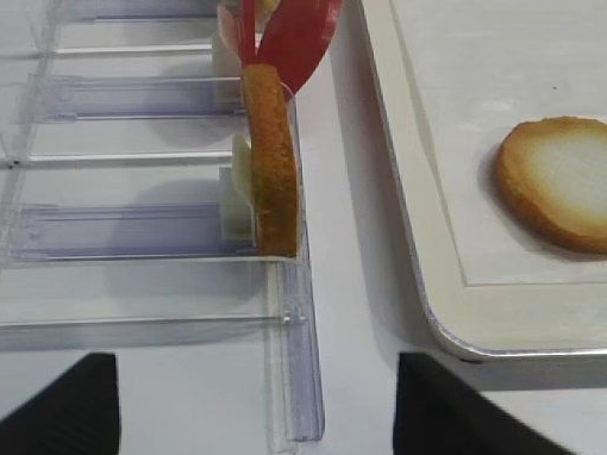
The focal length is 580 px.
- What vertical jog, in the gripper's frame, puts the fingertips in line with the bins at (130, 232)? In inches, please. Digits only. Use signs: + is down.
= 1.6
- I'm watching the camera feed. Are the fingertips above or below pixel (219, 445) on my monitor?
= above
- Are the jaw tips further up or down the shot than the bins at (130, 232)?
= down
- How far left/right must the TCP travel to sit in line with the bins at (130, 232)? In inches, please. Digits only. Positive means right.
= -2.9
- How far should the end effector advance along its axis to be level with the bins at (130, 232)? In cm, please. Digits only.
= 22.3
